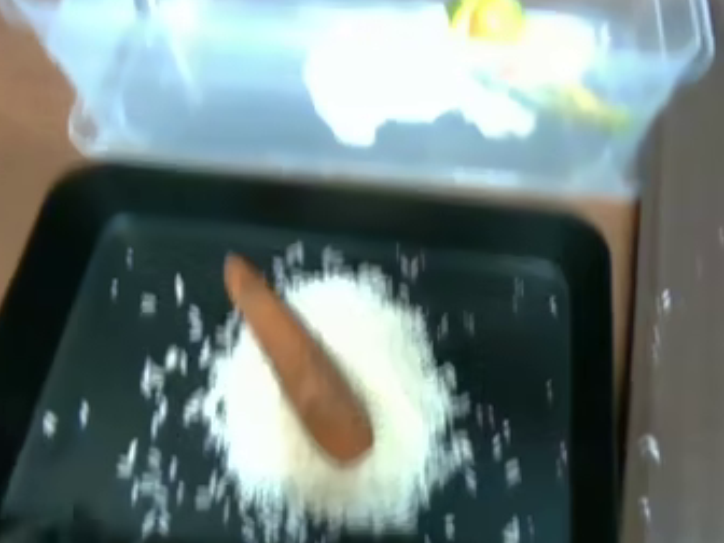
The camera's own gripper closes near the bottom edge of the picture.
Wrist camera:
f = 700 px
if the hand moves 52 cm straight ahead, does it still fall short of the black tray located at [138, 225] Answer: no
How far to the side of the end effector does the black tray located at [138, 225] lie? Roughly is fine. Answer: left 15 cm
